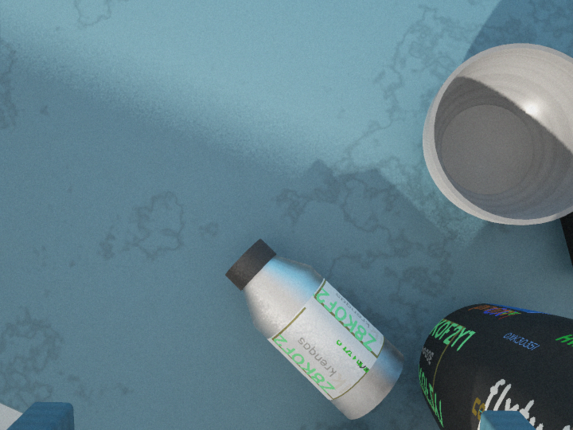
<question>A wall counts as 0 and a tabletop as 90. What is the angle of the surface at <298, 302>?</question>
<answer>75°.</answer>
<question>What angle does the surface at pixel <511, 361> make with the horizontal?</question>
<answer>88°.</answer>
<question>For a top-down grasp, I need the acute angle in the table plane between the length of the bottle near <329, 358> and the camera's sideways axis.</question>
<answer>44°.</answer>
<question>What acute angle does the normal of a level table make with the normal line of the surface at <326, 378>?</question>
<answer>32°.</answer>
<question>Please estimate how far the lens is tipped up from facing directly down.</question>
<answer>4°.</answer>
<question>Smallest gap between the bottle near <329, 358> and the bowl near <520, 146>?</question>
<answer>82 millimetres.</answer>
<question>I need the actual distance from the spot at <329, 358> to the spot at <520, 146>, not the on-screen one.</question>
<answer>179 millimetres.</answer>
